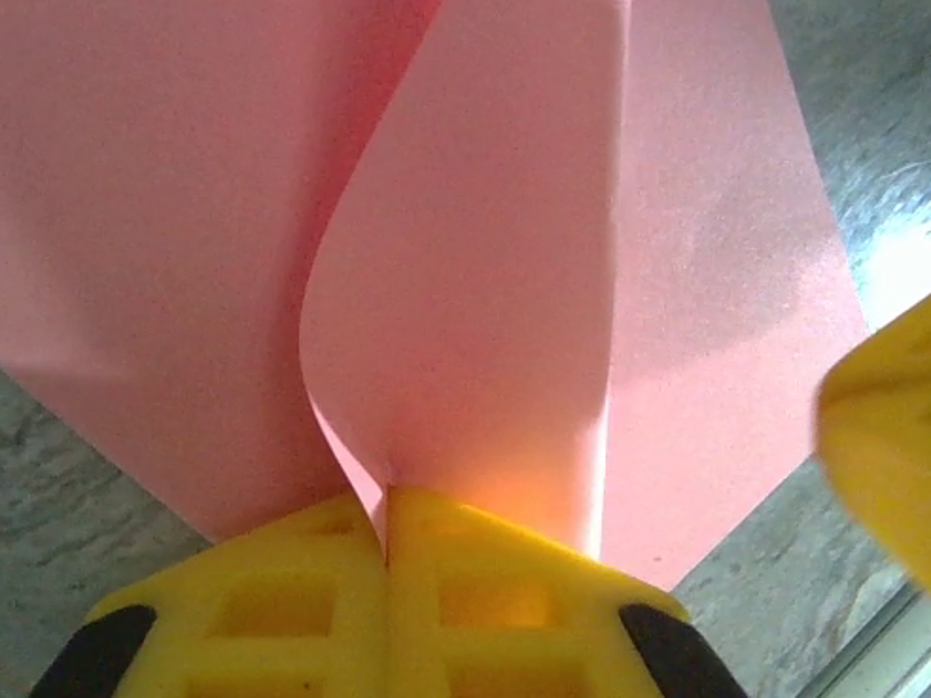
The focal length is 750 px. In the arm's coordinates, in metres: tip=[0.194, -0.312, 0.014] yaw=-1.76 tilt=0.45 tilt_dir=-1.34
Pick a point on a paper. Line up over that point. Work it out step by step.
Paper: pixel (91, 52)
Spot straight below the gripper: (379, 526)
Error right in the image ≈ -0.029 m
Error up in the image ≈ 0.059 m
Image right, in the arm's axes = (cos(yaw), sin(yaw)) = (cos(-1.76), sin(-1.76)) = (-0.188, -0.982)
Image up, in the arm's axes = (-sin(yaw), cos(yaw)) = (0.982, -0.188)
Move = error right × image right + error up × image up = -0.029 × (-0.188, -0.982) + 0.059 × (0.982, -0.188) = (0.063, 0.017) m
Target = tip + move = (0.194, -0.312) + (0.063, 0.017) = (0.257, -0.295) m
Distance to move = √(0.063² + 0.017²) = 0.065 m
Already lined up (within 0.02 m)? 0.065 ≥ 0.02, so no
